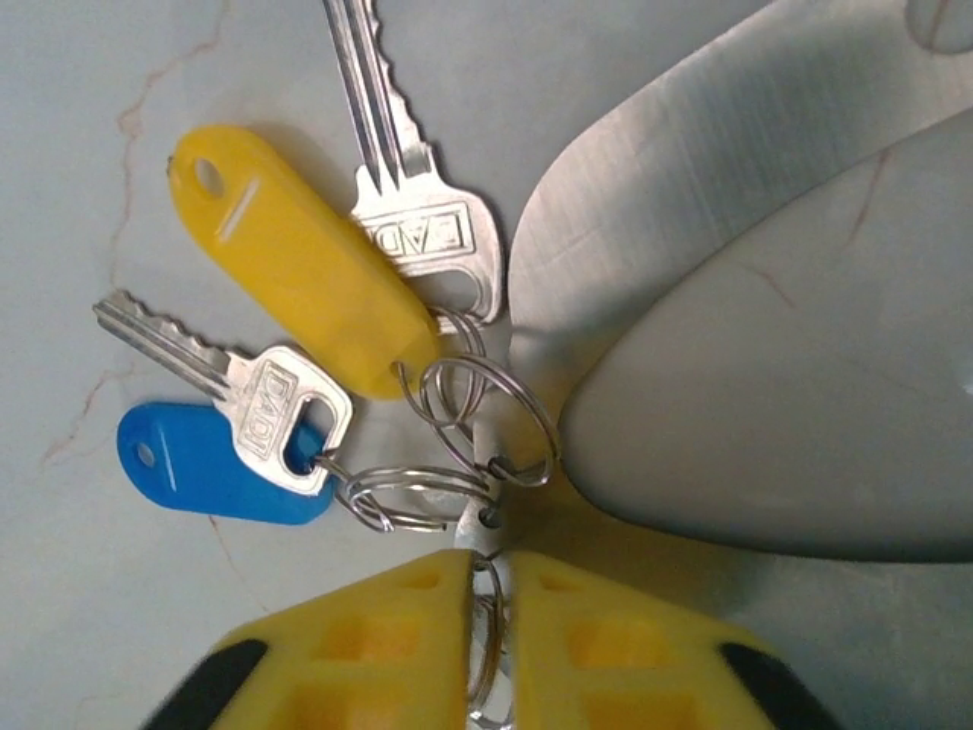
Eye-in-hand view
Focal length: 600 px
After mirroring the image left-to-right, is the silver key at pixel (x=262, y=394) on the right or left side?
right
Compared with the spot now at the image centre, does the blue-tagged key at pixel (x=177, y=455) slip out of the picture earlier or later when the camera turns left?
later
